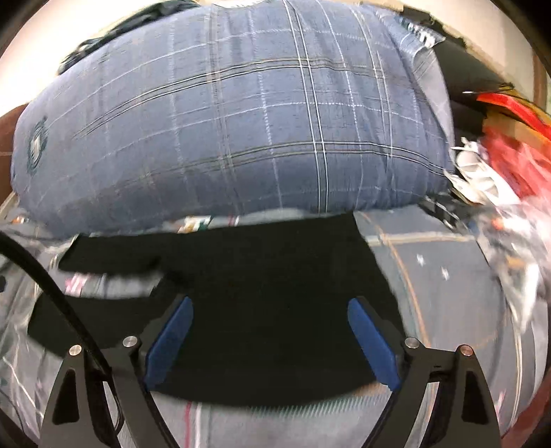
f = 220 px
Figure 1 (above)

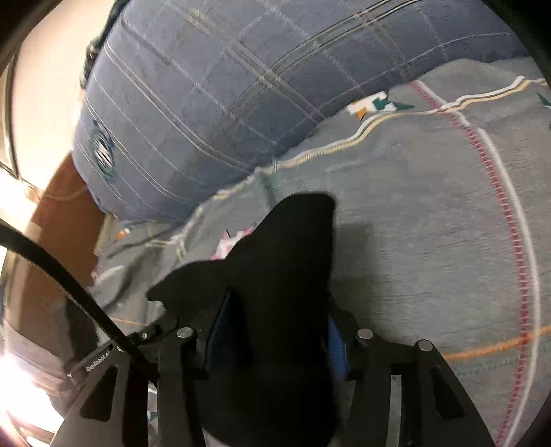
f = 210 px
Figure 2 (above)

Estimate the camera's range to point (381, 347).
7cm.
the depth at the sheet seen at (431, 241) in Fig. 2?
11cm.
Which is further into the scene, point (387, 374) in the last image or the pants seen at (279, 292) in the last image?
The pants seen at (279, 292) in the last image.
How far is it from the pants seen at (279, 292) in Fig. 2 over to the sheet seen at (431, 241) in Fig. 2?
10cm.
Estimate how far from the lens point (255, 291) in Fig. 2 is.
11cm.
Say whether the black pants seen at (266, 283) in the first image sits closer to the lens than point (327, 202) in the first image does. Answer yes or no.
Yes.
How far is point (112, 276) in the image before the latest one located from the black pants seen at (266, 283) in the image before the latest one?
25cm.
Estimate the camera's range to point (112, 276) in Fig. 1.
27cm.
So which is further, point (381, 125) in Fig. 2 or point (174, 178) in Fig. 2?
Point (174, 178) in Fig. 2.
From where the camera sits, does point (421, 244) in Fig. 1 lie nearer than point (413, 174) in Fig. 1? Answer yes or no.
Yes.
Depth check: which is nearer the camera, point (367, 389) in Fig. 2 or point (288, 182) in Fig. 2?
Point (367, 389) in Fig. 2.
